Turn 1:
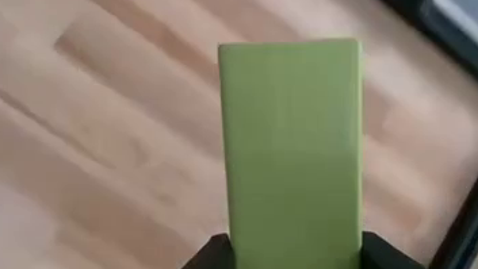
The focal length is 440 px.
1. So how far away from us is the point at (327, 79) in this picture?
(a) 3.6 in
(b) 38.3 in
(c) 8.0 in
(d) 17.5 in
(a) 3.6 in
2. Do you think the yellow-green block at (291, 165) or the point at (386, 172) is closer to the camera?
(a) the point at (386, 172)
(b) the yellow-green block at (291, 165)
(b) the yellow-green block at (291, 165)
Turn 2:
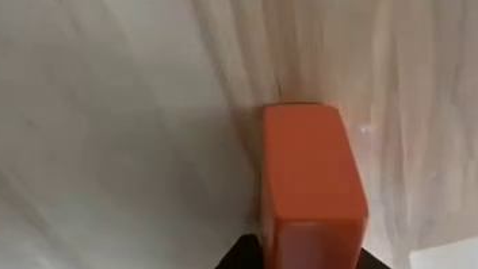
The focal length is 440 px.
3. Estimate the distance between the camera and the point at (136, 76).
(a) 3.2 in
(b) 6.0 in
(a) 3.2 in
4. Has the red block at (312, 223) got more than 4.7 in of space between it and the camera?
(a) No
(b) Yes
(a) No
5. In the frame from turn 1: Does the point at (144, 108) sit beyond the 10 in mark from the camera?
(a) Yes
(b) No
(a) Yes
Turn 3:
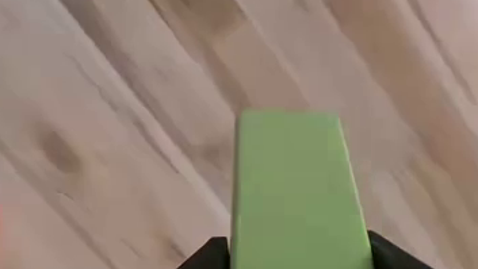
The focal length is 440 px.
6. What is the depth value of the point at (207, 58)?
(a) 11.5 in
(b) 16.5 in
(a) 11.5 in
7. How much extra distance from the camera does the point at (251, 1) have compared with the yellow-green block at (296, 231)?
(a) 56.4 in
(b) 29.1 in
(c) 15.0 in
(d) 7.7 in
(d) 7.7 in
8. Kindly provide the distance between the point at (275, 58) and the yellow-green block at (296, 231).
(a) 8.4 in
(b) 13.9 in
(a) 8.4 in
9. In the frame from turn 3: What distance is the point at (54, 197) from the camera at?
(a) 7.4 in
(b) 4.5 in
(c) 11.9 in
(c) 11.9 in
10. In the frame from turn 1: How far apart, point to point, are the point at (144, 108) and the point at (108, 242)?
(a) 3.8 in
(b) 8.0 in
(a) 3.8 in
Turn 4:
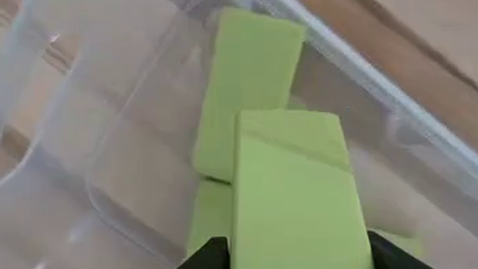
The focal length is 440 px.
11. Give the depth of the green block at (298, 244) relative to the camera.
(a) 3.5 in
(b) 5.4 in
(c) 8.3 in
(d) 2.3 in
(a) 3.5 in
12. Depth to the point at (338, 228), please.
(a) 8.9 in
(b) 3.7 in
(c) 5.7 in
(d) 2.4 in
(b) 3.7 in
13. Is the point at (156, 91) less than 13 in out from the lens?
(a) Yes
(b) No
(a) Yes
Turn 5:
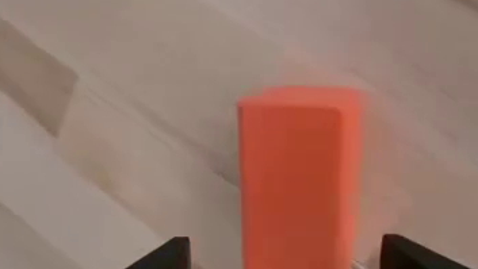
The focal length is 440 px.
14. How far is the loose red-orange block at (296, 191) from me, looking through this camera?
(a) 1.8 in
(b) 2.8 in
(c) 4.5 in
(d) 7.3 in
(c) 4.5 in
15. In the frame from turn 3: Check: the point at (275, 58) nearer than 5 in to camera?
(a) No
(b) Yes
(a) No
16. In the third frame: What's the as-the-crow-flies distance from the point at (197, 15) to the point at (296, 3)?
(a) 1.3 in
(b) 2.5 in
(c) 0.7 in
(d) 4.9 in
(b) 2.5 in
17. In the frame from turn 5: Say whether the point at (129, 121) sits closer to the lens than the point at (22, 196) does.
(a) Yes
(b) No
(a) Yes
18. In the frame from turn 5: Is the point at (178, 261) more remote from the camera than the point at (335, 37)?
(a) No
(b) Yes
(a) No
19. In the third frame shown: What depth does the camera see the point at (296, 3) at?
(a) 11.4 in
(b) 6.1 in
(a) 11.4 in
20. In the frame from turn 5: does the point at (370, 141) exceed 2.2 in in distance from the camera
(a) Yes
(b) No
(a) Yes
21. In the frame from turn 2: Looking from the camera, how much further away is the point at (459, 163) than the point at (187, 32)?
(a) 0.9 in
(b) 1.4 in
(a) 0.9 in
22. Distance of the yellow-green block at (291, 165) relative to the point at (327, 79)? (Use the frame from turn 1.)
0.8 in
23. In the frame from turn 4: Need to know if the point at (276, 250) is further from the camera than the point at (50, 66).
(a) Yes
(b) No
(b) No
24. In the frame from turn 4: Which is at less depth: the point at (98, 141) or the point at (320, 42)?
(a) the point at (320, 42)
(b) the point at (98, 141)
(a) the point at (320, 42)
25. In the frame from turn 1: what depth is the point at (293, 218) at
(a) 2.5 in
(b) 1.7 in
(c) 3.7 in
(c) 3.7 in
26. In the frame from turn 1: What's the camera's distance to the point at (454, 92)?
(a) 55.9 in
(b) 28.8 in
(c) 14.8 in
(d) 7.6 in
(c) 14.8 in
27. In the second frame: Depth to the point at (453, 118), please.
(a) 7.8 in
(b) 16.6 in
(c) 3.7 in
(c) 3.7 in
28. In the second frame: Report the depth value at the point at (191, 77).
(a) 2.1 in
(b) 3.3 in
(b) 3.3 in
